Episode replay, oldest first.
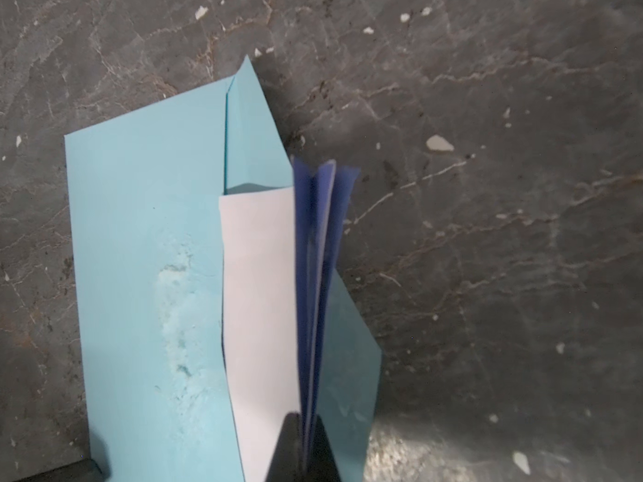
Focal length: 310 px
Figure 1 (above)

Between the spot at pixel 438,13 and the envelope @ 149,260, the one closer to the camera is the spot at pixel 438,13.
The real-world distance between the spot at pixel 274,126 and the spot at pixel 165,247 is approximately 7 cm.
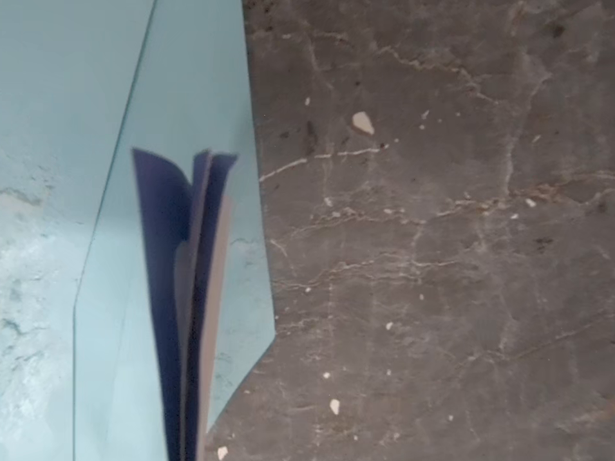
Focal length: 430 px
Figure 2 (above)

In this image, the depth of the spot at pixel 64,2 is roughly 12 cm.
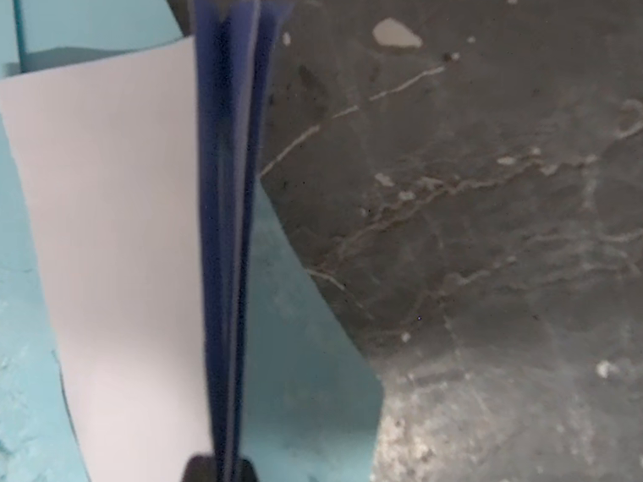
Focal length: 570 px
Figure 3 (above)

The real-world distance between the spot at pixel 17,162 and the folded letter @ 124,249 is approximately 3 cm.
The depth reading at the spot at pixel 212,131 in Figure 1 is 14 cm.
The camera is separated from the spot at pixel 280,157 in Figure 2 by 16 cm.
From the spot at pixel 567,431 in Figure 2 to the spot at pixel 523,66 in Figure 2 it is 15 cm.
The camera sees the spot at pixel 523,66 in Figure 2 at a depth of 18 cm.
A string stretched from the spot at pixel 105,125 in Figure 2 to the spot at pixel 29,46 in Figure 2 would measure 3 cm.
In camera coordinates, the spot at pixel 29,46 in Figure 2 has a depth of 12 cm.
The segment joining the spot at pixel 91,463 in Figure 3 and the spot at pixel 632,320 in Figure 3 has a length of 12 cm.
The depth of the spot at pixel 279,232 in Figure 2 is 16 cm.
